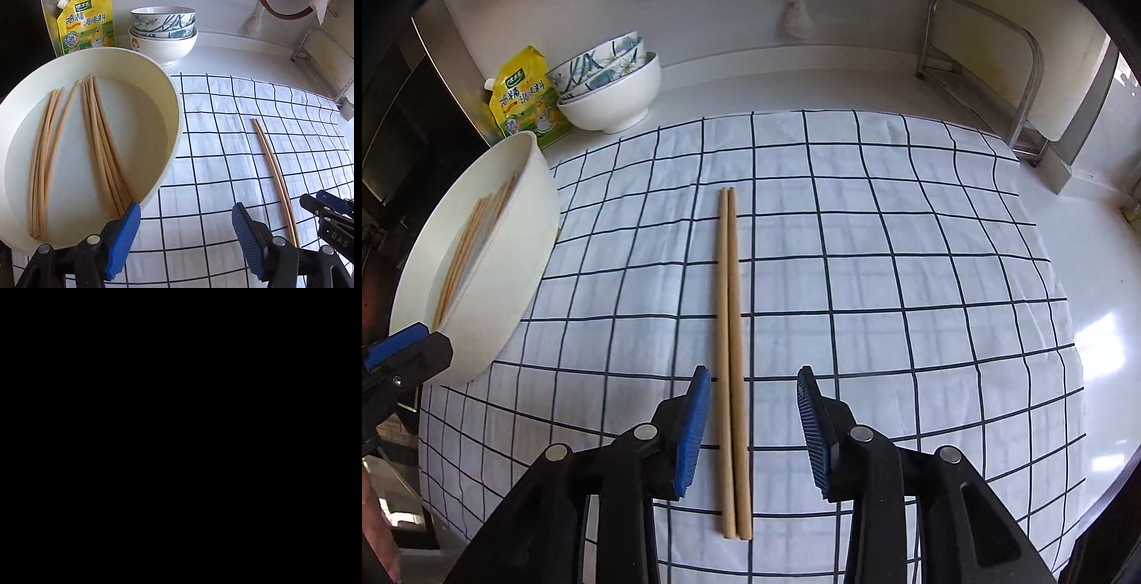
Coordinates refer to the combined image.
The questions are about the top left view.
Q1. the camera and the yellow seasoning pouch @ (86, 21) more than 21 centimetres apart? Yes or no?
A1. Yes

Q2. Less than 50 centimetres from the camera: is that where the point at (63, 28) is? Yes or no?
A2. Yes

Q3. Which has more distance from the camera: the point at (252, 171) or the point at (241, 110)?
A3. The point at (241, 110)

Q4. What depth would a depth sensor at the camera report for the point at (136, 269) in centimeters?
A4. 16.1 centimetres

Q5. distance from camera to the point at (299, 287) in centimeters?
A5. 14.6 centimetres

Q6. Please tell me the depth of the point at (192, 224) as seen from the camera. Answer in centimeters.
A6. 19.6 centimetres

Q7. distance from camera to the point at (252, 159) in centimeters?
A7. 24.9 centimetres

